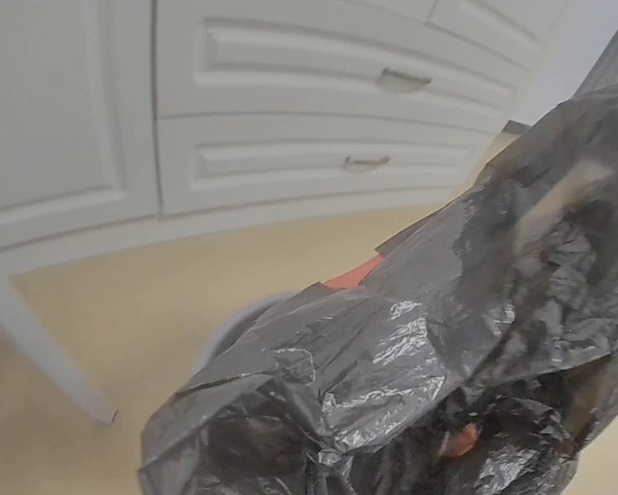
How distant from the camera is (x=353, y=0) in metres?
0.403

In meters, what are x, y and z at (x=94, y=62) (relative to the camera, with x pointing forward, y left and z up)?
(0.322, 0.248, 0.226)

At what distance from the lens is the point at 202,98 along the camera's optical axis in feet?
1.402

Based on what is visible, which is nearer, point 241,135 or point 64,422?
point 64,422

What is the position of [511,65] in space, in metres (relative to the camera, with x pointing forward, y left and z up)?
(0.606, -0.432, 0.408)

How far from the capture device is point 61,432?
33.7 cm

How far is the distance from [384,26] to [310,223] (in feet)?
1.394

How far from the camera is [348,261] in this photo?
69.7 centimetres

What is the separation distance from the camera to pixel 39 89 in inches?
12.02

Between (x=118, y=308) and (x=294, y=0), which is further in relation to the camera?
(x=118, y=308)

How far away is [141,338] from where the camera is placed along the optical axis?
468mm

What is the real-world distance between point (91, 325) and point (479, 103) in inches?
34.70

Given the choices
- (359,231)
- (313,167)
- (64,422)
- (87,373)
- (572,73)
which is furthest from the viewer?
(572,73)

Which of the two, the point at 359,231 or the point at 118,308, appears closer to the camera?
the point at 118,308

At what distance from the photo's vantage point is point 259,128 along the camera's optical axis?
50.9 cm

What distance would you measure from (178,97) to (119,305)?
34.1cm

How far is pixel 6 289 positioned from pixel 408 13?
593 millimetres

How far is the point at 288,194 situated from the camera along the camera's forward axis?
65.7 cm

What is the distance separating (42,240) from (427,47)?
2.364 feet

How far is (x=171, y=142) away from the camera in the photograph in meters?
0.454

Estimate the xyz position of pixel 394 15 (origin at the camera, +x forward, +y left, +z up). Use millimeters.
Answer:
(441, -127, 354)

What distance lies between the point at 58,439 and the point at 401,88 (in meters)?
0.778

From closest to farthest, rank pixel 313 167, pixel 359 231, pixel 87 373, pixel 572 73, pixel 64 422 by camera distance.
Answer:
pixel 64 422
pixel 87 373
pixel 313 167
pixel 359 231
pixel 572 73
